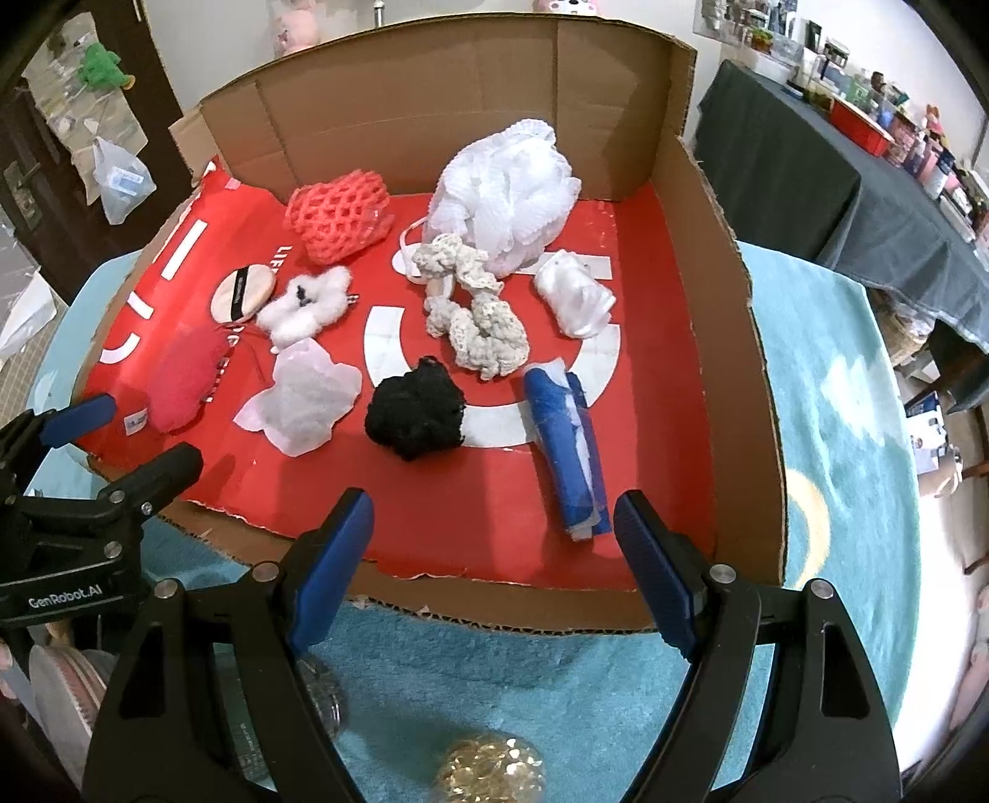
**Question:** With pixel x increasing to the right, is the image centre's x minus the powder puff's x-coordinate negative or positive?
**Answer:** Positive

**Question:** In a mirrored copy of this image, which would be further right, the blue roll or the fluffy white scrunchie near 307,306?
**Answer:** The fluffy white scrunchie

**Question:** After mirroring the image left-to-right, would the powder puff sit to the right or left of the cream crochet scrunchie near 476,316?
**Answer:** Right

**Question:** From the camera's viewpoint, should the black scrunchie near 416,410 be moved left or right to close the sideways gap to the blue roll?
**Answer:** Right

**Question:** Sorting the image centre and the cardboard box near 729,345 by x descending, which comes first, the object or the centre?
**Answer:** The object

